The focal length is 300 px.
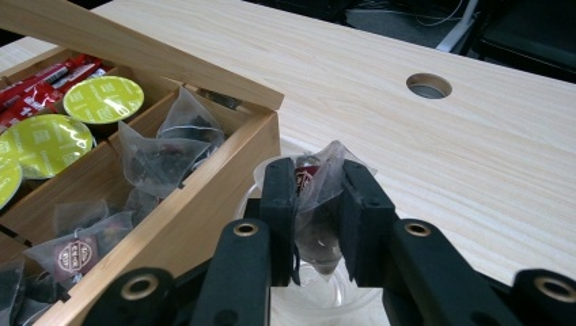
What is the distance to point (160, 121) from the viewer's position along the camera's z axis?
0.215 meters

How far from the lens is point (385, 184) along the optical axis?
254mm

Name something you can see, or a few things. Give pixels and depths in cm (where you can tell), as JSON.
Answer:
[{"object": "tea bag", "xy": [315, 181], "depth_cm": 9.5}, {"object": "clear glass", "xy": [319, 291]}]

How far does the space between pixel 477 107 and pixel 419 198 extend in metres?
0.148

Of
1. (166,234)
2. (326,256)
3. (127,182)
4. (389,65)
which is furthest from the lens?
(389,65)

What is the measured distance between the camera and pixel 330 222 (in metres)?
0.096

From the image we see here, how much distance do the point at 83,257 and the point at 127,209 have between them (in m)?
0.047

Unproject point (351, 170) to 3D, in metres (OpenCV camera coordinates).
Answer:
(0.020, 0.003, 0.094)

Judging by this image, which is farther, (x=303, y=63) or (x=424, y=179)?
(x=303, y=63)

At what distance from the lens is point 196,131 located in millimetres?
202

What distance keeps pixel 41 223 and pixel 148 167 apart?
0.069 m

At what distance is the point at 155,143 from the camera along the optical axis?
18.8 centimetres

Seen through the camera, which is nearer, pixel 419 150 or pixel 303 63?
pixel 419 150

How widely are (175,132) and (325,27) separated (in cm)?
32.3

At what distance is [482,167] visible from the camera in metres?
0.262

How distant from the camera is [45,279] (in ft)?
0.563

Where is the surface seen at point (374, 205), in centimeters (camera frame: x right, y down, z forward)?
(2.2, 1.1, 7.6)

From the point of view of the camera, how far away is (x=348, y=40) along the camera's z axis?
1.348 feet
